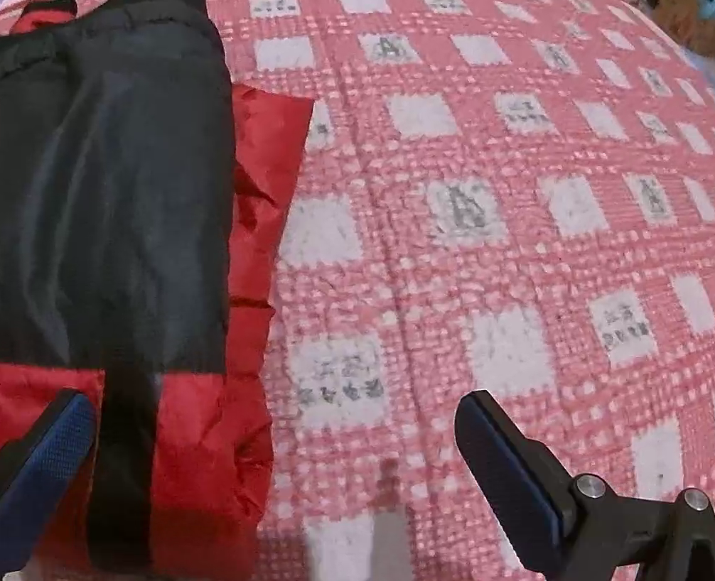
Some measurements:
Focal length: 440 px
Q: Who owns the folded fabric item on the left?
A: The photo doesn't show who owns it, so I can't tell.
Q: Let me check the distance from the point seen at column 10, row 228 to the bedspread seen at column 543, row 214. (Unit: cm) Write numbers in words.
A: twenty-five centimetres
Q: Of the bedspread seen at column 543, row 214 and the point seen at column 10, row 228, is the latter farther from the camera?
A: nope
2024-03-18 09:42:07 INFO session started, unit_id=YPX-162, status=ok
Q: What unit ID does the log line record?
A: The log line records the unit ID YPX-162.
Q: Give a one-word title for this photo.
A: Fabric
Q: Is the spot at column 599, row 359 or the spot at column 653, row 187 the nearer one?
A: the spot at column 599, row 359
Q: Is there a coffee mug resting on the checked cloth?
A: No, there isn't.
